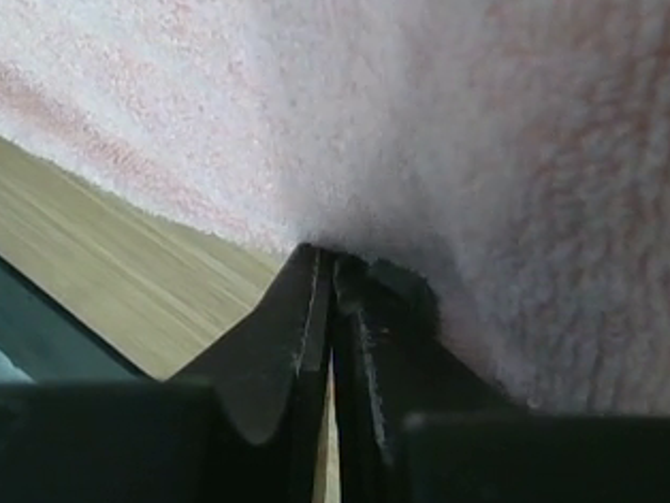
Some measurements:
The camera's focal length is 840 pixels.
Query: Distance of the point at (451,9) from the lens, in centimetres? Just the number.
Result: 8.9
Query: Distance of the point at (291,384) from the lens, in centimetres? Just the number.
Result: 8.3
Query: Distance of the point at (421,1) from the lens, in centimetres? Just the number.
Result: 9.2
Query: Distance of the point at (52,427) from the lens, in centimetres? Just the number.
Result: 3.4
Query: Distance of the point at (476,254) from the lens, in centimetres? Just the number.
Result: 10.6
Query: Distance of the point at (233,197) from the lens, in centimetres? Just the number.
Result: 15.2
